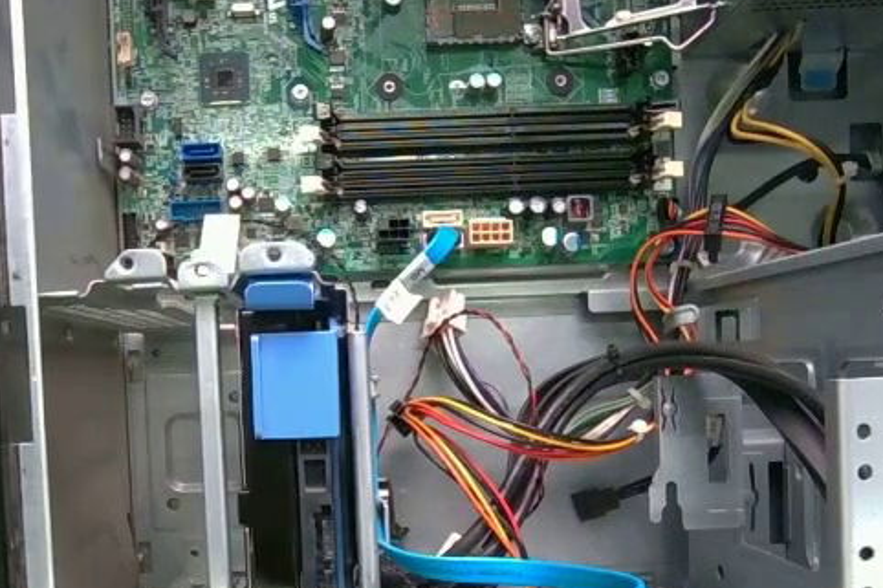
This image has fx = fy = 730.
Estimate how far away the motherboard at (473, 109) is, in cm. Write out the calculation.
Actual size ≈ 23.9 cm
Edges: (116, 109), (673, 109)
Size in the image = 673 - 116 = 557 px
Depth = focal length * actual size / size in the image = 730 * 23.9 / 557 = 31.3 cm
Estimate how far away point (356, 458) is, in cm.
19.2
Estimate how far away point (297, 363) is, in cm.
18.0
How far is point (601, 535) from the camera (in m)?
0.342
